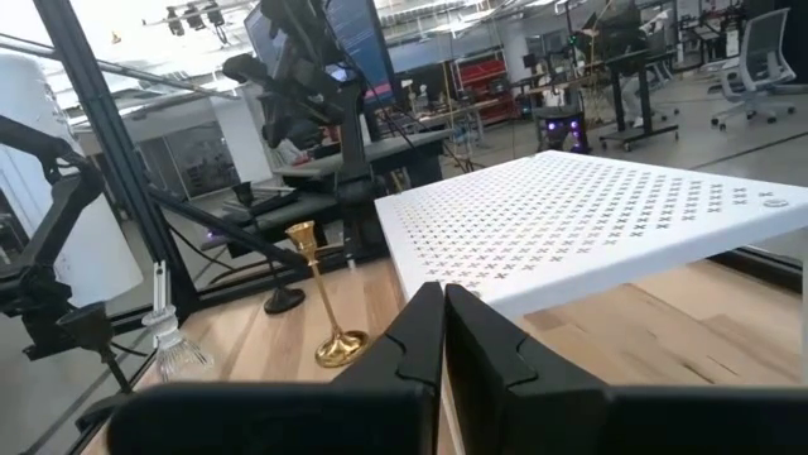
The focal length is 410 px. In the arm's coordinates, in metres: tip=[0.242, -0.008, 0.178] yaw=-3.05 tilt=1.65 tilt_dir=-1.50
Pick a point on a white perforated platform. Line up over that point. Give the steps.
White perforated platform: pixel (546, 228)
Spot straight below the gripper: (482, 448)
Offset right in the image ≈ 0.074 m
Offset up in the image ≈ 0.163 m
Image right, in the arm's axes = (cos(yaw), sin(yaw)) = (cos(-3.05), sin(-3.05)) = (-0.996, -0.091)
Image up, in the arm's axes = (-sin(yaw), cos(yaw)) = (0.091, -0.996)
Move = offset right · image right + offset up · image up = 0.074 · (-0.996, -0.091) + 0.163 · (0.091, -0.996) = (-0.059, -0.169) m
New position = tip + move = (0.242, -0.008) + (-0.059, -0.169) = (0.183, -0.177) m
Length of the move = √((-0.059)² + (-0.169)²) = 0.179 m
Lined up before moving (within 0.02 m)? 0.179 ≥ 0.02, so no
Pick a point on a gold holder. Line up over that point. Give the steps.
Gold holder: pixel (341, 349)
Spot straight below the gripper: (482, 448)
Offset right in the image ≈ -0.135 m
Offset up in the image ≈ 0.323 m
Image right, in the arm's axes = (cos(yaw), sin(yaw)) = (cos(-3.05), sin(-3.05)) = (-0.996, -0.091)
Image up, in the arm's axes = (-sin(yaw), cos(yaw)) = (0.091, -0.996)
Move = offset right · image right + offset up · image up = -0.135 · (-0.996, -0.091) + 0.323 · (0.091, -0.996) = (0.164, -0.309) m
New position = tip + move = (0.242, -0.008) + (0.164, -0.309) = (0.406, -0.317) m
Length of the move = √(0.164² + (-0.309)²) = 0.350 m
Lined up before moving (within 0.02 m)? 0.350 ≥ 0.02, so no
